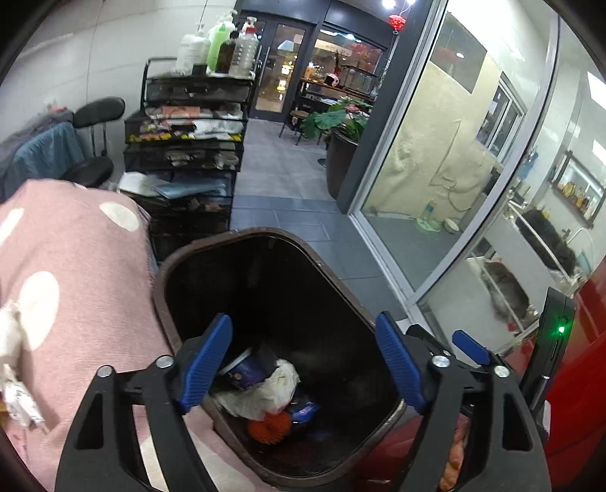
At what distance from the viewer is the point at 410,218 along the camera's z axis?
186.6 centimetres

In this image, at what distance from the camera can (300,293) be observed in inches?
13.62

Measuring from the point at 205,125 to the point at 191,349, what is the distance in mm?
592

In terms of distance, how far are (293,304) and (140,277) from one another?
0.236 meters

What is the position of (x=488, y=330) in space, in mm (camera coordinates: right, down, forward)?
(829, 345, 763)

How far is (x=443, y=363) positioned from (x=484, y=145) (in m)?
2.390

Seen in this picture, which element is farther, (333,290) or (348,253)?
(348,253)

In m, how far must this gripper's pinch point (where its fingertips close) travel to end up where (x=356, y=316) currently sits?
0.160

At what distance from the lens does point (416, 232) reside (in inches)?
67.97

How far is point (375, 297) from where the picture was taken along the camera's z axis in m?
1.199

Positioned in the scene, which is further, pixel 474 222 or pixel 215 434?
pixel 474 222

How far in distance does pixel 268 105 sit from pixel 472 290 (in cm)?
416.1

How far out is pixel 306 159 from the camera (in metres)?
2.671

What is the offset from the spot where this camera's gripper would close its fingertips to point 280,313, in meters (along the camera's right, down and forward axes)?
(-0.043, 0.073, 0.277)

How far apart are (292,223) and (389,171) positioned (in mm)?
759

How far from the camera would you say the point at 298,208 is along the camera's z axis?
163.7cm

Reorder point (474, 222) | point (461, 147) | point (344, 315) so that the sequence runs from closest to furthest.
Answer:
point (344, 315) < point (474, 222) < point (461, 147)

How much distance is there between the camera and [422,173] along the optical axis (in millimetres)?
1552

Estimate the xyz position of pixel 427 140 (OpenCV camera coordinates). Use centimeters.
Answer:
(86.8, -80.0, 133.2)

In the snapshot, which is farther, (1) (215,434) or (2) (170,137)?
(2) (170,137)

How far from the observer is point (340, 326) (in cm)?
29.9

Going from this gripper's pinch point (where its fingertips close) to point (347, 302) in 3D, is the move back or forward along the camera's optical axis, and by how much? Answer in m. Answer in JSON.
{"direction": "forward", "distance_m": 0.149}

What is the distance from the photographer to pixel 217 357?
88mm

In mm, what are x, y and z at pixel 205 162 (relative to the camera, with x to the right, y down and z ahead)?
(-259, -242, 541)

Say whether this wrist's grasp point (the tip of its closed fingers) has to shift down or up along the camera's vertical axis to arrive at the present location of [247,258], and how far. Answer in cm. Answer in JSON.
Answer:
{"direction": "up", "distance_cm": 2.9}

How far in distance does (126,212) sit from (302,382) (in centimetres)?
44.9

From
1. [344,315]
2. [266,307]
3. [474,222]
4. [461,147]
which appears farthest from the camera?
[461,147]
